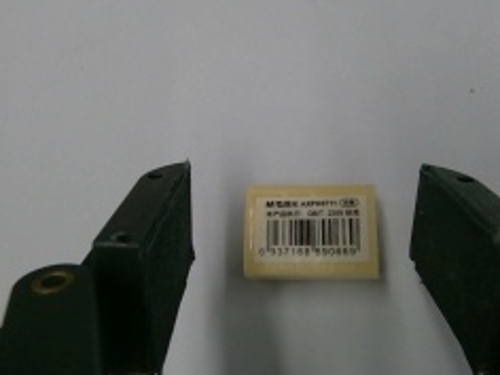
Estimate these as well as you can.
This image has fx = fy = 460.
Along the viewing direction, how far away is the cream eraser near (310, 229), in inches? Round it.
It's about 4 inches away.
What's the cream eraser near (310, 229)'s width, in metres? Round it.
About 0.02 metres, judging by the image.
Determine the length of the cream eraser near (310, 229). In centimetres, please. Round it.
close to 3 centimetres
